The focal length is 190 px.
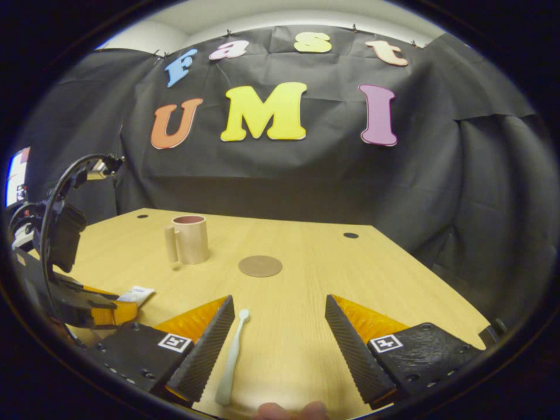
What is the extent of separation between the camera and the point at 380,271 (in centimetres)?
31.8

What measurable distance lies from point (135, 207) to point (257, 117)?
0.850 metres

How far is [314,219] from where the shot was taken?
0.698 meters

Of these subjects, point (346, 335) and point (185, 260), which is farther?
point (185, 260)

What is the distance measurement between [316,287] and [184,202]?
28.01 inches

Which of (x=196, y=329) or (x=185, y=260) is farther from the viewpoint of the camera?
(x=185, y=260)

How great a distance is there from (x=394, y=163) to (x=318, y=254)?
50.3 centimetres

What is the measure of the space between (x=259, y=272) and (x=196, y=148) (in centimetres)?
68.8

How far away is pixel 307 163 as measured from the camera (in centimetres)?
65.6

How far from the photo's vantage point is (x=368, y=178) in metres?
0.629

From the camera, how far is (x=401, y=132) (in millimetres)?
560

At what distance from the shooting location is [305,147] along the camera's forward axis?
2.129ft

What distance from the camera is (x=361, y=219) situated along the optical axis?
0.668 m

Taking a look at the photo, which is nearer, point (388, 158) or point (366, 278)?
point (366, 278)

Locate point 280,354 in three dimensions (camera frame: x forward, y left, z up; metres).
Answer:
(0.141, 0.001, -0.173)

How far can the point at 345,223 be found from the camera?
685 millimetres

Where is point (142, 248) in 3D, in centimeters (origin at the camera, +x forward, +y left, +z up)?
(36.1, 34.4, -10.6)

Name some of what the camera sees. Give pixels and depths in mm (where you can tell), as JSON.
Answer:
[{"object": "round brown coaster", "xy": [259, 265], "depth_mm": 344}, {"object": "beige cup", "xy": [189, 238], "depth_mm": 316}, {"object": "pale toothbrush", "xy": [231, 355]}, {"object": "screen", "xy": [16, 175]}]
